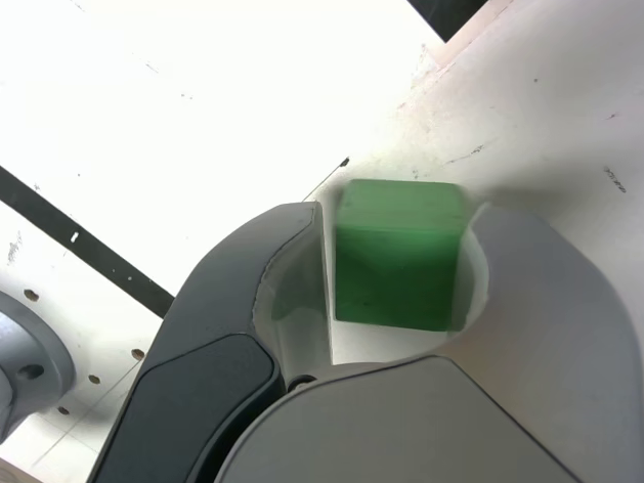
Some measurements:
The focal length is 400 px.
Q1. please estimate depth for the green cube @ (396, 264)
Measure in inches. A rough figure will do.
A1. Close to 5 in.

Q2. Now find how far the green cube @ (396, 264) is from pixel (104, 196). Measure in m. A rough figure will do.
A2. roughly 0.14 m

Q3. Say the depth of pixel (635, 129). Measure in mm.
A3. Close to 131 mm.

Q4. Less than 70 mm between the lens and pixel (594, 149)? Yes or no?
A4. No.

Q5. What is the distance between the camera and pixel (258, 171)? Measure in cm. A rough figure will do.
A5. It's 16 cm away.

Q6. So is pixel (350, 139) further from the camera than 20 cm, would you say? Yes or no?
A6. No.

